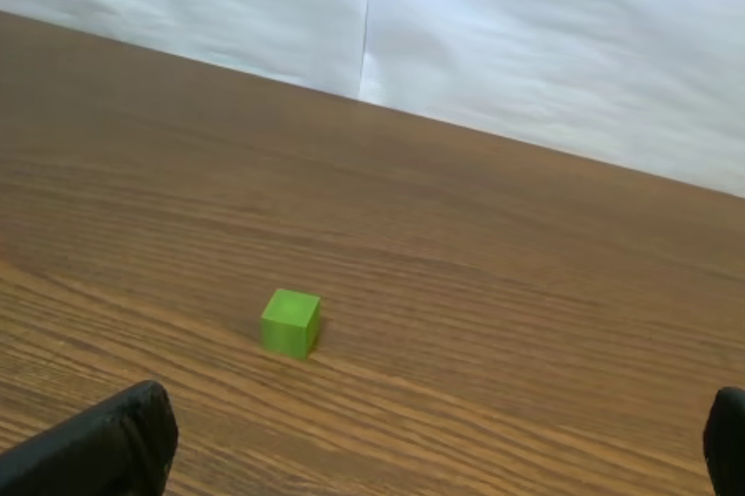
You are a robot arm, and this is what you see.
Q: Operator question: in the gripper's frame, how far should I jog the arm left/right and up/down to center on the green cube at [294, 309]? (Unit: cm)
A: left by 8.6 cm; down by 10.6 cm
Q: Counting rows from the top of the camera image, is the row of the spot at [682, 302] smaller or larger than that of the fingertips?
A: smaller
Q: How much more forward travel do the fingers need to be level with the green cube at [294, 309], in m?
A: 0.186 m
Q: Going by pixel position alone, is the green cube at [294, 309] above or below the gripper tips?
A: above
